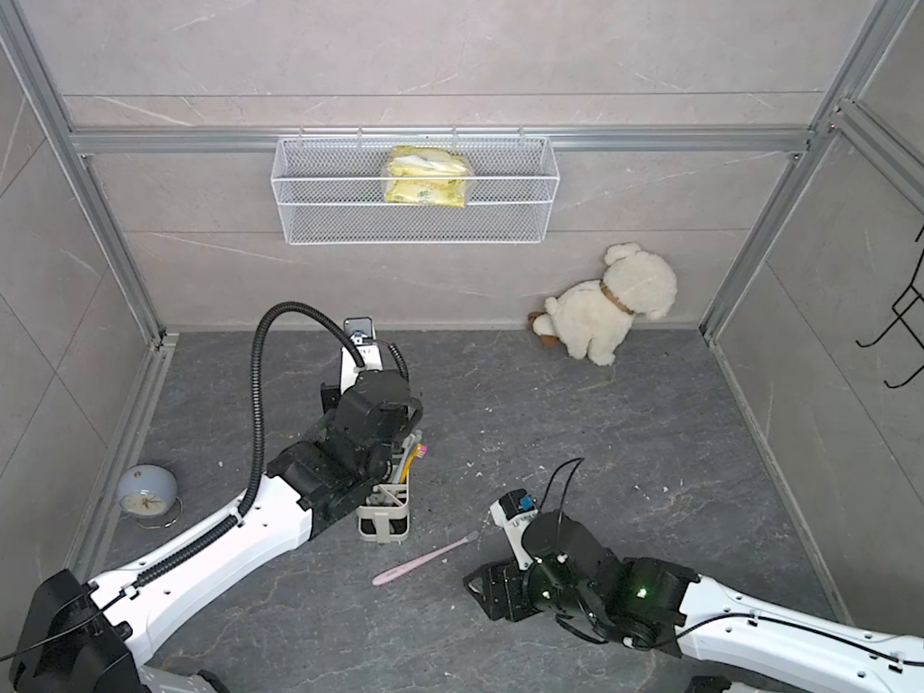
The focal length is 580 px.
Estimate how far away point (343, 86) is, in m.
0.886
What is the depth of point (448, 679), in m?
0.808
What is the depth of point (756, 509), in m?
0.974
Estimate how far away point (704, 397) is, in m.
1.124
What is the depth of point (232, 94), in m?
0.899
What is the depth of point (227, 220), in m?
1.065
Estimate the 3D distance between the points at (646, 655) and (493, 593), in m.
0.298
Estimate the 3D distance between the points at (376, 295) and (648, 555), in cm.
69.2
